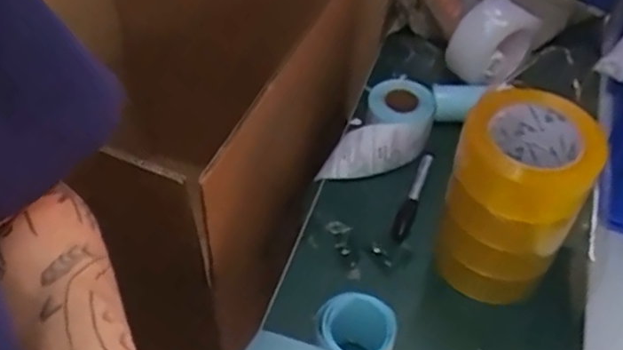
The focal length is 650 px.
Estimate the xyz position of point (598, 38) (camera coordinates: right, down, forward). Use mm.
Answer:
(429, -204, 973)

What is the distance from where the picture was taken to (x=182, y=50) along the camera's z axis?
3.333 ft

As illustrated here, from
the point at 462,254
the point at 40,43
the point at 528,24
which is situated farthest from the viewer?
the point at 528,24

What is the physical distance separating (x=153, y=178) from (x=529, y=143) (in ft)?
1.135

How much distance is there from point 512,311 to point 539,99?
201 mm

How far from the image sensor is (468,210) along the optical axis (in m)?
0.587

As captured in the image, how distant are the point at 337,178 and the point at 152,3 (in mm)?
467

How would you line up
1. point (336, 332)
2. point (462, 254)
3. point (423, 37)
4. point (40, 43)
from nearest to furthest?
point (40, 43), point (336, 332), point (462, 254), point (423, 37)

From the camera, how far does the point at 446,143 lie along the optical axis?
0.775 m

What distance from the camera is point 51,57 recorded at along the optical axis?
316mm

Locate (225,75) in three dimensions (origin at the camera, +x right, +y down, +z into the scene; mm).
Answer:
(-130, -150, 989)

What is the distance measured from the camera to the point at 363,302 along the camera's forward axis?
553 millimetres

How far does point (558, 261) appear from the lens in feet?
1.906

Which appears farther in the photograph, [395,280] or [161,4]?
[161,4]

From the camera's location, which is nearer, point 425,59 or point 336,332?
point 336,332

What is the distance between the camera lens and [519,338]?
614 millimetres

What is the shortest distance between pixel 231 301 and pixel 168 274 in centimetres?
21.3

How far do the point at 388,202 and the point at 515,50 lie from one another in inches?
9.55

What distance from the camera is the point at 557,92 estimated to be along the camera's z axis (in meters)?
0.591

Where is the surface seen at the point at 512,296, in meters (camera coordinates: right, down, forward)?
(0.190, 0.114, 0.619)

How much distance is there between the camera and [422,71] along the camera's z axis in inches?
34.97

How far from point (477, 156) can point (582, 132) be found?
3.93 inches

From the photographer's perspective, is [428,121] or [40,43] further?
[428,121]
